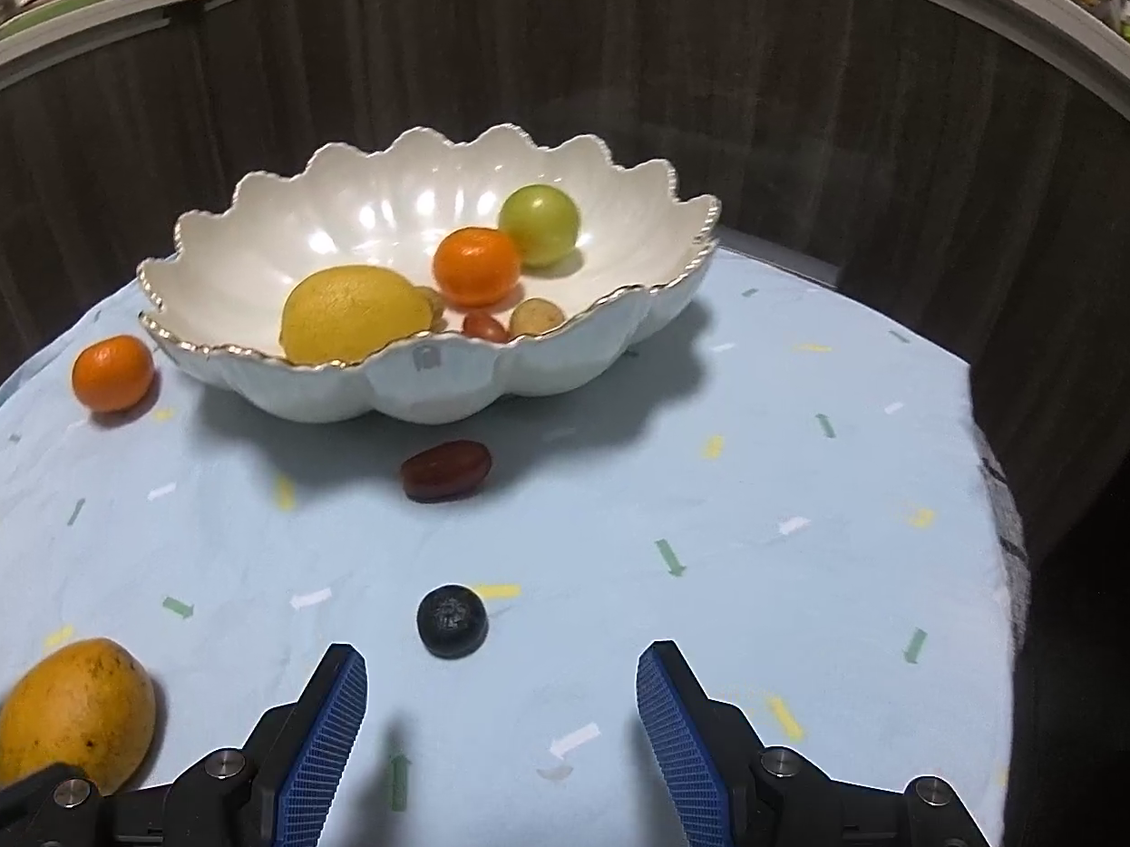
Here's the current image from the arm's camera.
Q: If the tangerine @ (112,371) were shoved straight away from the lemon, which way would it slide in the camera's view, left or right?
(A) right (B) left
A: B
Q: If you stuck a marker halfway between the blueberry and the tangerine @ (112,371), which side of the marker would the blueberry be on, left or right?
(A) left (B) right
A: B
